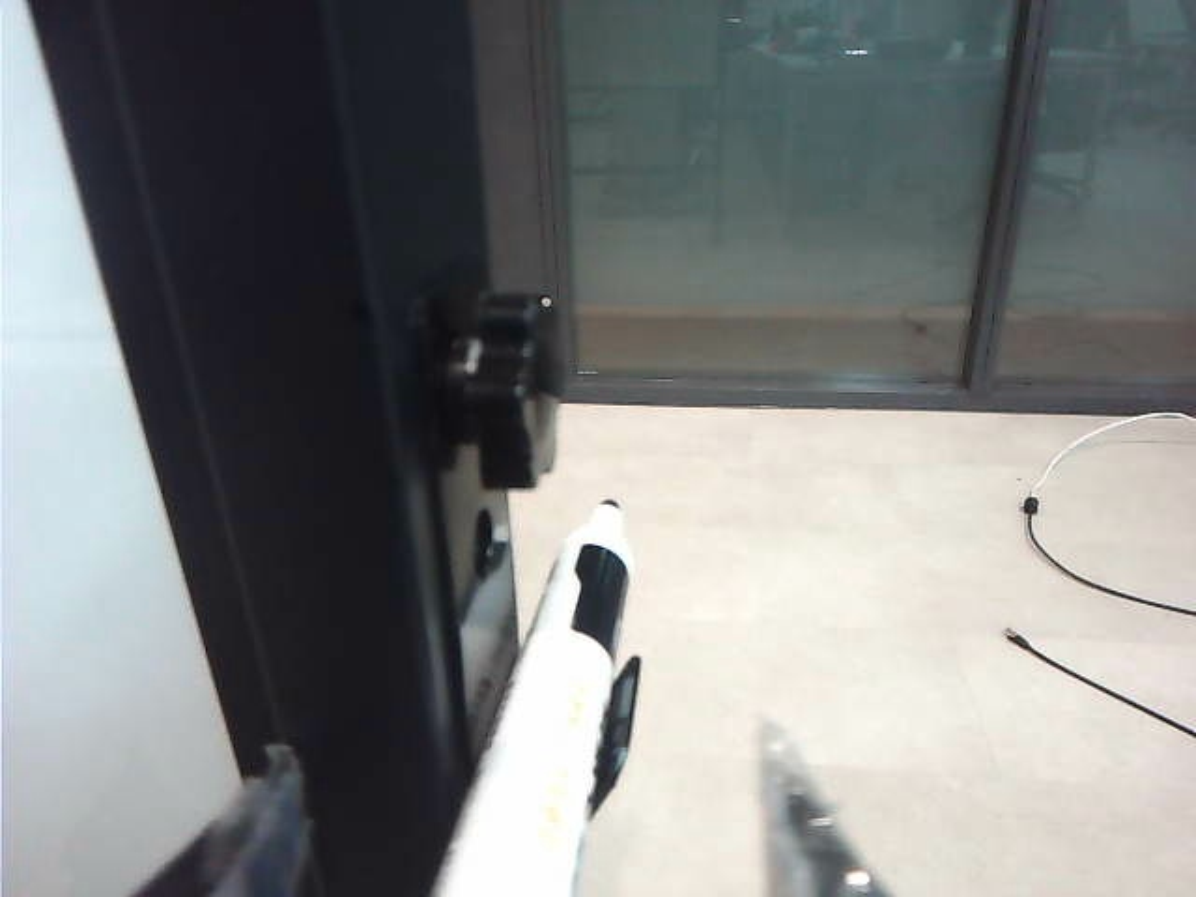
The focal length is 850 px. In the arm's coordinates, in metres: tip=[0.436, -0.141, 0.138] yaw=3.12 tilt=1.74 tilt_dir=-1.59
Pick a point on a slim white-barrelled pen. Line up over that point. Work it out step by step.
Slim white-barrelled pen: at (550, 720)
Going straight down, the gripper lands at: (530, 801)
Error right in the picture ~ 0.001 m
Error up in the picture ~ 0.014 m
Picture right, in the arm's axes = (cos(yaw), sin(yaw)) = (cos(3.12), sin(3.12)) = (-1.000, 0.022)
Picture up, in the arm's axes = (-sin(yaw), cos(yaw)) = (-0.022, -1.000)
Move = error right * picture right + error up * picture up = 0.001 * (-1.000, 0.022) + 0.014 * (-0.022, -1.000) = (-0.001, -0.014) m
Target = tip + move = (0.436, -0.141) + (-0.001, -0.014) = (0.435, -0.155) m
Length of the move = sqrt((-0.001)**2 + (-0.014)**2) = 0.014 m
Lined up before moving (within 0.02 m)? 0.014 < 0.02, so yes
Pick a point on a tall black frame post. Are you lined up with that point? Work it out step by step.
Tall black frame post: at (279, 410)
Going straight down, the gripper lands at: (530, 801)
Error right in the picture ~ -0.022 m
Error up in the picture ~ 0.002 m
Picture right, in the arm's axes = (cos(yaw), sin(yaw)) = (cos(3.12), sin(3.12)) = (-1.000, 0.022)
Picture up, in the arm's axes = (-sin(yaw), cos(yaw)) = (-0.022, -1.000)
Move = error right * picture right + error up * picture up = -0.022 * (-1.000, 0.022) + 0.002 * (-0.022, -1.000) = (0.022, -0.002) m
Target = tip + move = (0.436, -0.141) + (0.022, -0.002) = (0.458, -0.143) m
Length of the move = sqrt(0.022**2 + (-0.002)**2) = 0.022 m
Lined up (within 0.02 m)? 0.022 >= 0.02, so no
